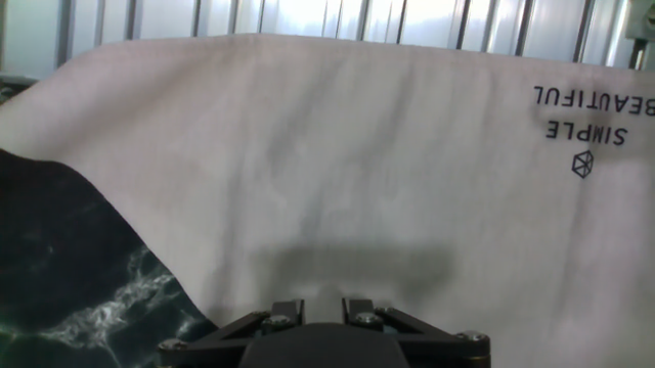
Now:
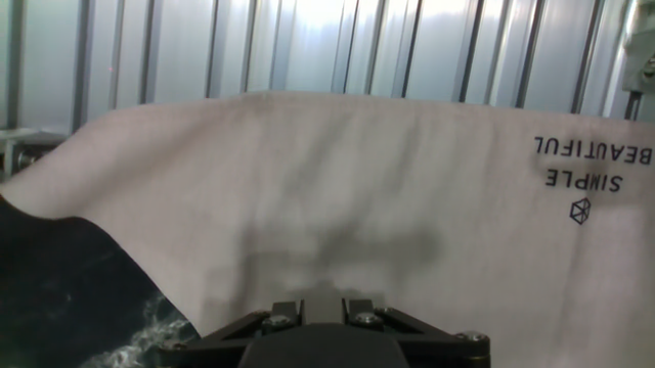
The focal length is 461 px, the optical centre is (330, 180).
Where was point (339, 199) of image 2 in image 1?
[330, 150]
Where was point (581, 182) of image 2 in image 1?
[584, 133]
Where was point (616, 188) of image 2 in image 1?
[620, 141]
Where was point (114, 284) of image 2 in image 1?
[97, 237]
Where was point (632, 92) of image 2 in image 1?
[637, 40]
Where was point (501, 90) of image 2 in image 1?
[500, 37]
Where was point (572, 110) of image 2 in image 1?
[574, 60]
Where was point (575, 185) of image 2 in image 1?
[577, 137]
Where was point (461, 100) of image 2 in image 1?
[457, 48]
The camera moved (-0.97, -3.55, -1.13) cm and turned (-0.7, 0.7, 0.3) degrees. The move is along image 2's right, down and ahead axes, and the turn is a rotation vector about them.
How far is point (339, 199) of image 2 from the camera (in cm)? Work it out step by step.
Same point in image 1: (330, 150)
Lens distortion: small
With the camera's turn undone = (330, 150) rotated by (0.7, -0.7, -0.3) degrees = (324, 144)
Shift in y = 144 - 199 = -55 px
Pixels from centre = 144 - 180 = -36 px
Depth = (focal length * move down - pixels from centre * move ahead) / shift = (461 * (-3.55) - (-36) * (-1.13)) / (-55) = (-1636.55 - 40.68) / (-55) = -1677.23 / (-55) = 30.5 cm
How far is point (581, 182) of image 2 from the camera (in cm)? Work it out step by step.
Same point in image 1: (584, 133)
Lens distortion: small
With the camera's turn undone = (584, 133) rotated by (0.7, -0.7, -0.3) degrees = (577, 126)
Shift in y = 126 - 182 = -56 px
Pixels from centre = 126 - 180 = -54 px
Depth = (focal length * move down - pixels from centre * move ahead) / shift = (461 * (-3.55) - (-54) * (-1.13)) / (-56) = (-1636.55 - 61.02) / (-56) = -1697.57 / (-56) = 30.3 cm
